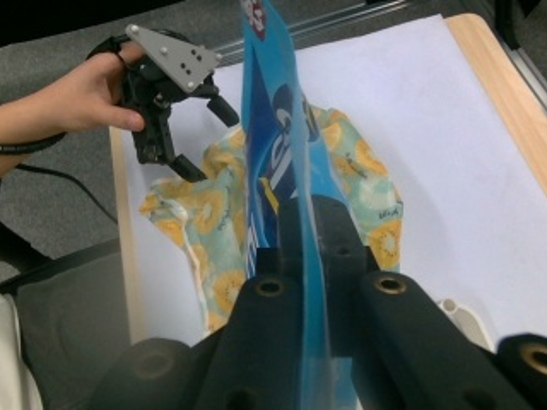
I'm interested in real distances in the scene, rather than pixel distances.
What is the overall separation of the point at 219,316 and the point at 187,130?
28.2 cm

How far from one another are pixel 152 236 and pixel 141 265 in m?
0.038

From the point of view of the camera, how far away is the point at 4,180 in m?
1.328

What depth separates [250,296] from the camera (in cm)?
7.2

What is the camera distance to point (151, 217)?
46.6 centimetres

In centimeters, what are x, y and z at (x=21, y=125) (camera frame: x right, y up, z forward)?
(-25.2, 8.0, 37.0)

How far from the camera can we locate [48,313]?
525 mm

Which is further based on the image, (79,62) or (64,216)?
(79,62)

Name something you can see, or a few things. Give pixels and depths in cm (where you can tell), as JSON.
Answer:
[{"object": "bag", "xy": [359, 183], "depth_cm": 37.2}, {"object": "pouch", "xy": [277, 161]}]

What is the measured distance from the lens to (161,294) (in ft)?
1.442

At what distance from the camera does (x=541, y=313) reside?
39.4 centimetres

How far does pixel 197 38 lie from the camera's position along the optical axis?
4.778ft

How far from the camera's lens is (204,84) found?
40.9 centimetres

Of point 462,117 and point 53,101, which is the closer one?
point 53,101

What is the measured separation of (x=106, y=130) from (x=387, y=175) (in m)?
1.250

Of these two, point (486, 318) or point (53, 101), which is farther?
point (486, 318)

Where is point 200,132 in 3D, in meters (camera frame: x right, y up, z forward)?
(-0.101, 0.101, 0.516)

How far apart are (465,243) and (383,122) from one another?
18.6cm
